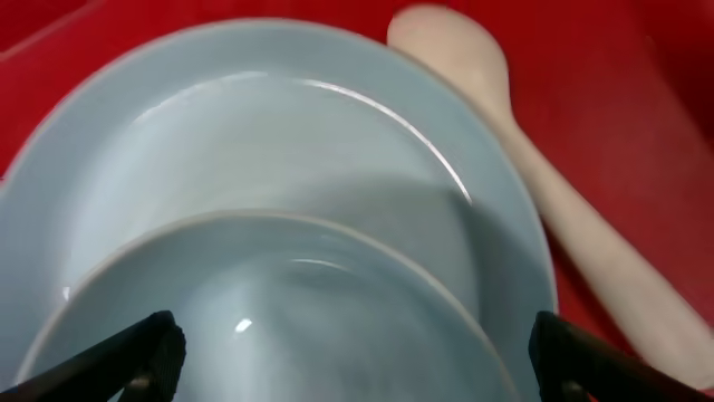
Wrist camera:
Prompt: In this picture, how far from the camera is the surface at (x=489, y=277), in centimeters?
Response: ~11.6 cm

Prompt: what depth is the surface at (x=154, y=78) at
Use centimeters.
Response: ~12.7 cm

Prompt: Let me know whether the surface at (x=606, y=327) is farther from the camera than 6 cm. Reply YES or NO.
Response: YES

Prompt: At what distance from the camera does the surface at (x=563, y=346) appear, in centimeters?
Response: ~8.0 cm

